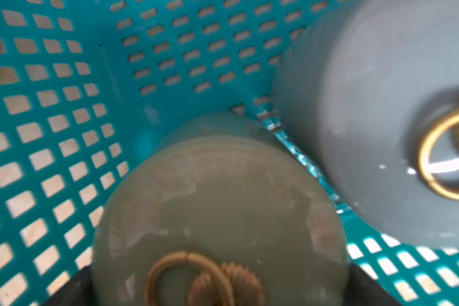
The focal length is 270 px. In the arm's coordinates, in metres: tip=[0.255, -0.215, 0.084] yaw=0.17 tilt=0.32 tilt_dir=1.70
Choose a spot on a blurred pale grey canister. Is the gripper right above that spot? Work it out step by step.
Blurred pale grey canister: pixel (435, 55)
Where the gripper would land: (218, 280)
Gap right in the picture: about 0.054 m
Gap up in the picture: about 0.071 m
Picture right, in the arm's axes = (cos(yaw), sin(yaw)) = (cos(0.17), sin(0.17)) = (0.986, 0.169)
Picture up, in the arm's axes = (-sin(yaw), cos(yaw)) = (-0.169, 0.986)
Move = gap right * picture right + gap up * picture up = 0.054 * (0.986, 0.169) + 0.071 * (-0.169, 0.986) = (0.041, 0.079) m
New position = tip + move = (0.255, -0.215) + (0.041, 0.079) = (0.296, -0.136) m
Length of the move = sqrt(0.041^2 + 0.079^2) = 0.089 m
Lined up (within 0.02 m)? 0.089 >= 0.02, so no
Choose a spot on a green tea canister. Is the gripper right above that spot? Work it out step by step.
Green tea canister: pixel (217, 222)
Where the gripper would land: (218, 280)
Gap right in the picture: about -0.001 m
Gap up in the picture: about 0.029 m
Picture right, in the arm's axes = (cos(yaw), sin(yaw)) = (cos(0.17), sin(0.17)) = (0.986, 0.169)
Picture up, in the arm's axes = (-sin(yaw), cos(yaw)) = (-0.169, 0.986)
Move = gap right * picture right + gap up * picture up = -0.001 * (0.986, 0.169) + 0.029 * (-0.169, 0.986) = (-0.006, 0.028) m
New position = tip + move = (0.255, -0.215) + (-0.006, 0.028) = (0.249, -0.187) m
Length of the move = sqrt((-0.006)^2 + 0.028^2) = 0.029 m
Lined up (within 0.02 m)? 0.029 >= 0.02, so no
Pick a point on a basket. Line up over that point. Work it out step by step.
Basket: pixel (4, 25)
Where the gripper would land: (218, 280)
Gap right in the picture: about -0.083 m
Gap up in the picture: about 0.085 m
Picture right, in the arm's axes = (cos(yaw), sin(yaw)) = (cos(0.17), sin(0.17)) = (0.986, 0.169)
Picture up, in the arm's axes = (-sin(yaw), cos(yaw)) = (-0.169, 0.986)
Move = gap right * picture right + gap up * picture up = -0.083 * (0.986, 0.169) + 0.085 * (-0.169, 0.986) = (-0.096, 0.070) m
New position = tip + move = (0.255, -0.215) + (-0.096, 0.070) = (0.159, -0.145) m
Length of the move = sqrt((-0.096)^2 + 0.070^2) = 0.119 m
Lined up already (within 0.02 m)? 0.119 >= 0.02, so no
